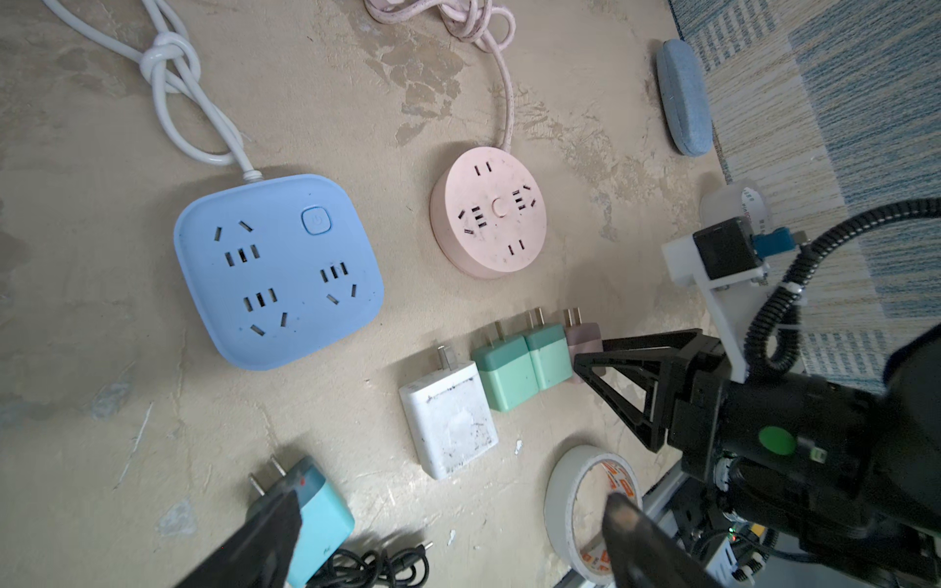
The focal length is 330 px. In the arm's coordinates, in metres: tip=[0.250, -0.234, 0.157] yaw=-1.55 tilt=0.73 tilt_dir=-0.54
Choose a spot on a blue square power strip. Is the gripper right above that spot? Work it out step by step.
Blue square power strip: at (276, 256)
Where the gripper would land: (355, 392)
Offset right in the image ~ -0.051 m
Offset up in the image ~ 0.079 m
Image right, in the arm's axes = (cos(yaw), sin(yaw)) = (cos(-1.55), sin(-1.55)) = (0.021, -1.000)
Image up, in the arm's axes = (-sin(yaw), cos(yaw)) = (1.000, 0.021)
Move = offset right * image right + offset up * image up = -0.051 * (0.021, -1.000) + 0.079 * (1.000, 0.021) = (0.078, 0.053) m
Target = tip + move = (0.250, -0.234) + (0.078, 0.053) = (0.328, -0.181) m
Distance to move = sqrt(0.078**2 + 0.053**2) = 0.094 m
Lined up (within 0.02 m)? 0.094 >= 0.02, so no
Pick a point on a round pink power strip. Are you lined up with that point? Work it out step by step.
Round pink power strip: at (488, 207)
Where the gripper would land: (355, 392)
Offset right in the image ~ 0.097 m
Offset up in the image ~ 0.131 m
Image right, in the arm's axes = (cos(yaw), sin(yaw)) = (cos(-1.55), sin(-1.55)) = (0.021, -1.000)
Image up, in the arm's axes = (-sin(yaw), cos(yaw)) = (1.000, 0.021)
Move = offset right * image right + offset up * image up = 0.097 * (0.021, -1.000) + 0.131 * (1.000, 0.021) = (0.133, -0.094) m
Target = tip + move = (0.250, -0.234) + (0.133, -0.094) = (0.383, -0.328) m
Distance to move = sqrt(0.133**2 + (-0.094)**2) = 0.163 m
Lined up (within 0.02 m)? 0.163 >= 0.02, so no
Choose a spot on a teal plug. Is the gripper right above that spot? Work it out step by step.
Teal plug: at (547, 344)
Where the gripper would land: (355, 392)
Offset right in the image ~ 0.151 m
Offset up in the image ~ 0.028 m
Image right, in the arm's axes = (cos(yaw), sin(yaw)) = (cos(-1.55), sin(-1.55)) = (0.021, -1.000)
Image up, in the arm's axes = (-sin(yaw), cos(yaw)) = (1.000, 0.021)
Move = offset right * image right + offset up * image up = 0.151 * (0.021, -1.000) + 0.028 * (1.000, 0.021) = (0.031, -0.150) m
Target = tip + move = (0.250, -0.234) + (0.031, -0.150) = (0.281, -0.384) m
Distance to move = sqrt(0.031**2 + (-0.150)**2) = 0.153 m
Lined up (within 0.02 m)? 0.153 >= 0.02, so no
